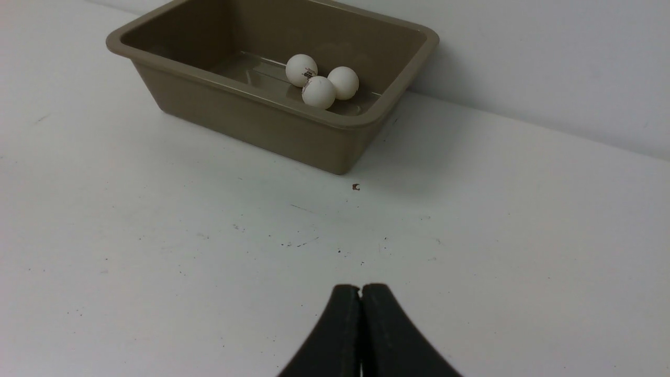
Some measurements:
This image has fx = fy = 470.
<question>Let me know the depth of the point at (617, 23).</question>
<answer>48.6 centimeters.</answer>
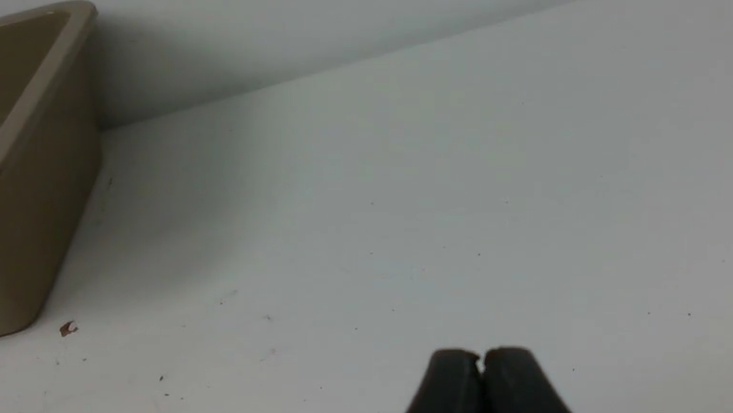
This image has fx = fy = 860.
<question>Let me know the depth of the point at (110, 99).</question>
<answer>59.1 centimeters.</answer>
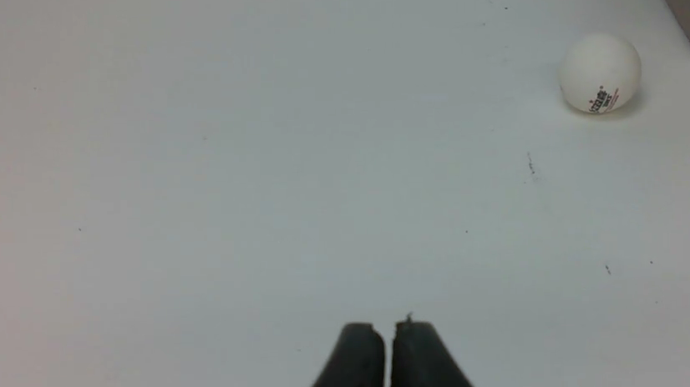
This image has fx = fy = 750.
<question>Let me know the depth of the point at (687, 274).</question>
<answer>30.7 centimeters.</answer>
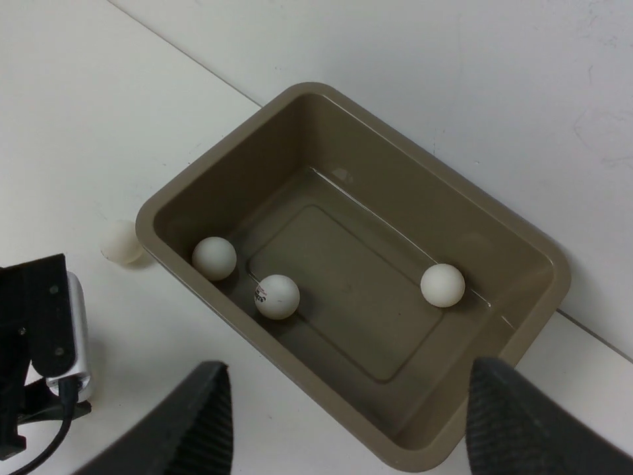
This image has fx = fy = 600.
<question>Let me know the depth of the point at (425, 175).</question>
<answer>52.5 centimeters.</answer>
